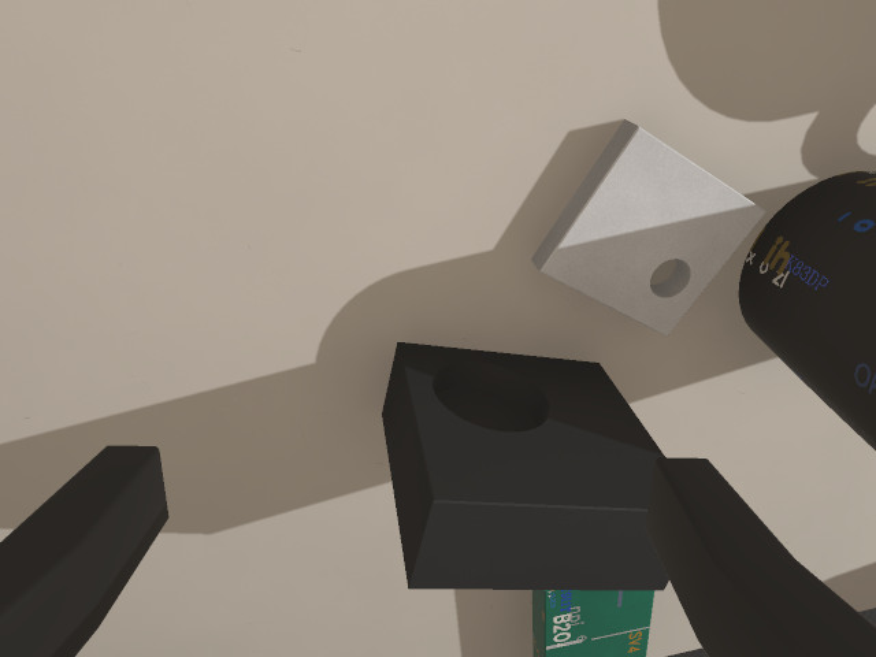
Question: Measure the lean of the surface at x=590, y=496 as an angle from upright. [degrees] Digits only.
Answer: 0

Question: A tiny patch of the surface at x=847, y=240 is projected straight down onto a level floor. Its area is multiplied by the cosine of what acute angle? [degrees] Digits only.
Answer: 87

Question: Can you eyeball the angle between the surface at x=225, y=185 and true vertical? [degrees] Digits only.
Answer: 90

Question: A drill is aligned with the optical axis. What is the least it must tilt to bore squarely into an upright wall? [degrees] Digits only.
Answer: 59

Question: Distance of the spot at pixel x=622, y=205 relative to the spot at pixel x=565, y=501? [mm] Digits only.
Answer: 99

